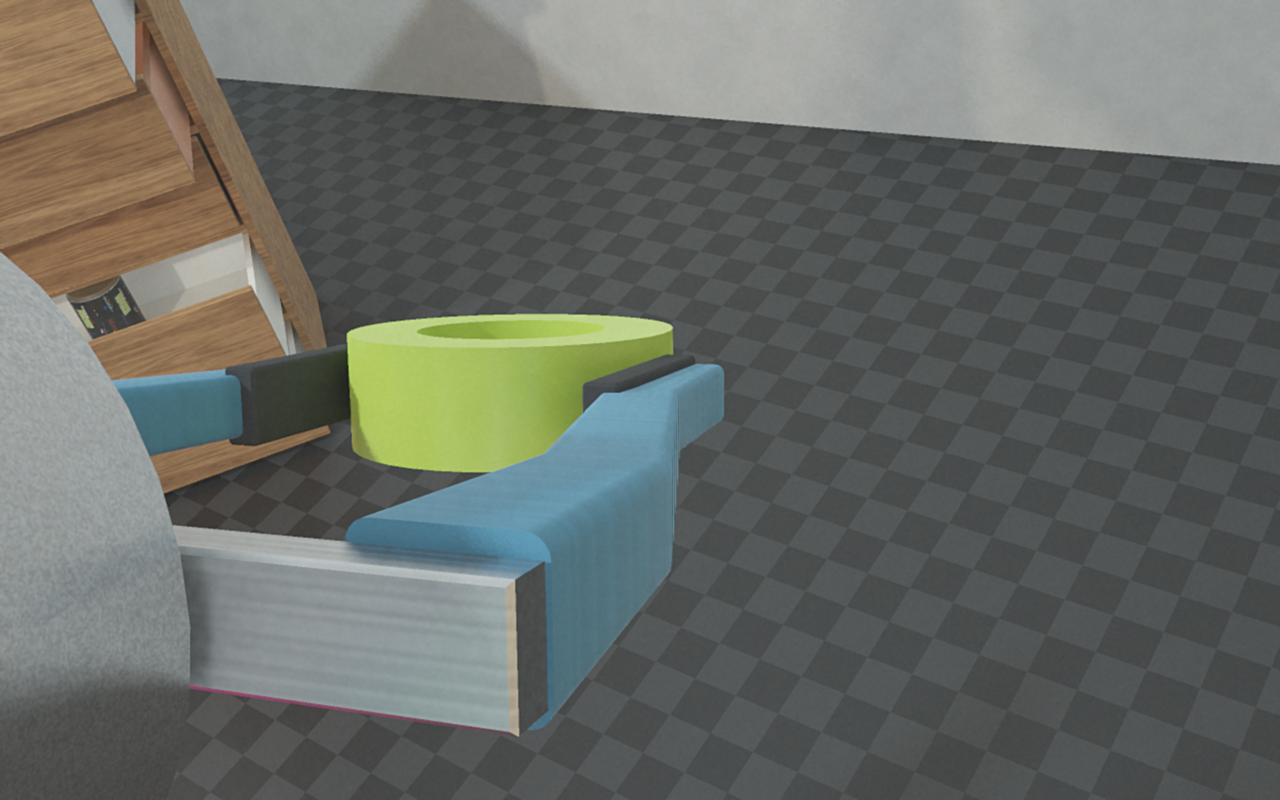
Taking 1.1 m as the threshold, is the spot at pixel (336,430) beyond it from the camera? Yes
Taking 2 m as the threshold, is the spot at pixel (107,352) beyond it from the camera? No
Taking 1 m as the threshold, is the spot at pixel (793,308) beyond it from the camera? Yes
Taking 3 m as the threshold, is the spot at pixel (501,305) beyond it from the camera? No
